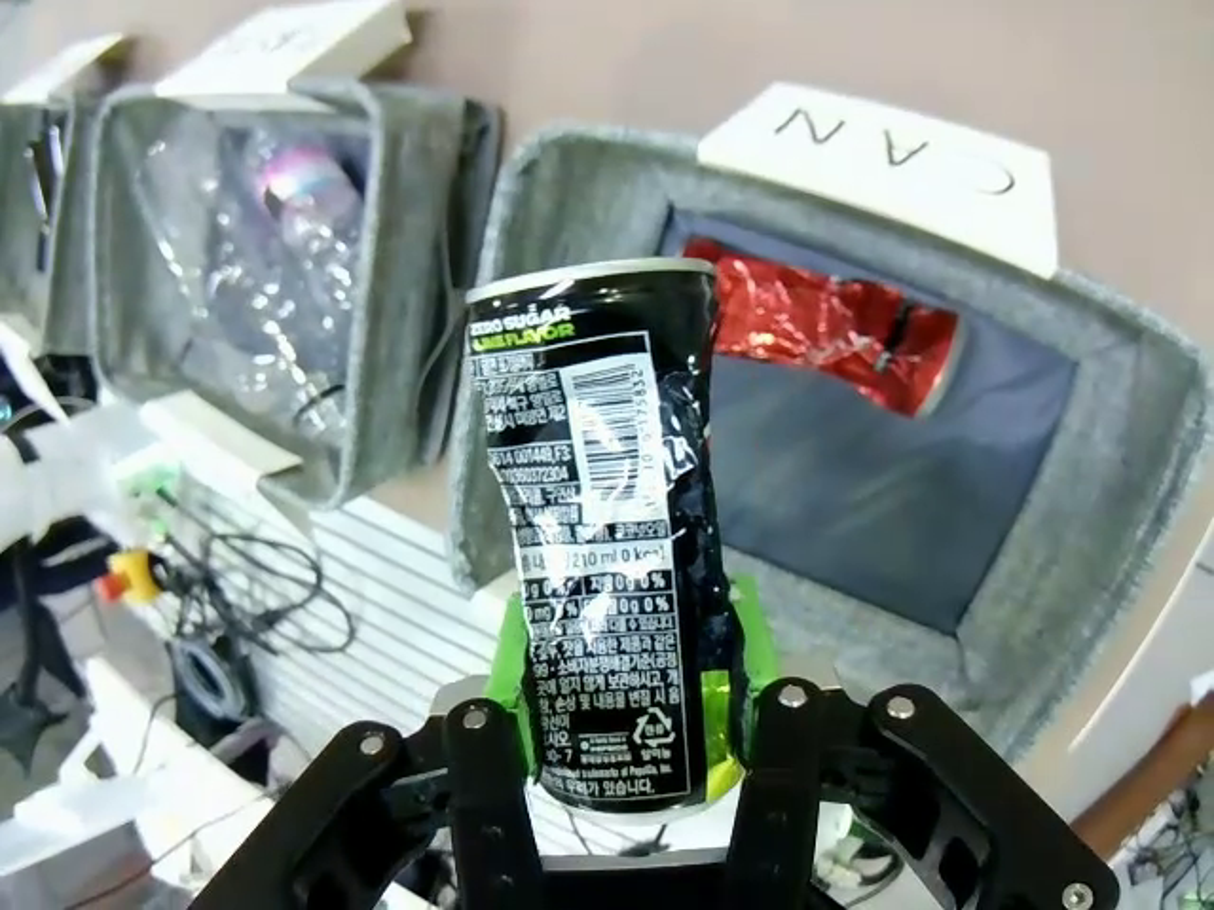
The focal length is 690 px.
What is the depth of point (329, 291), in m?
0.407
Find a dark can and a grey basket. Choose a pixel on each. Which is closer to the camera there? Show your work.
Dark can: at (588, 355), depth: about 11.6 cm
Grey basket: at (588, 194), depth: about 30.0 cm
Compare the depths: 11.6 < 30.0
Closer to the camera: dark can
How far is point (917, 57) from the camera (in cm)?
26.1
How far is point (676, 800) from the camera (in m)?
0.123
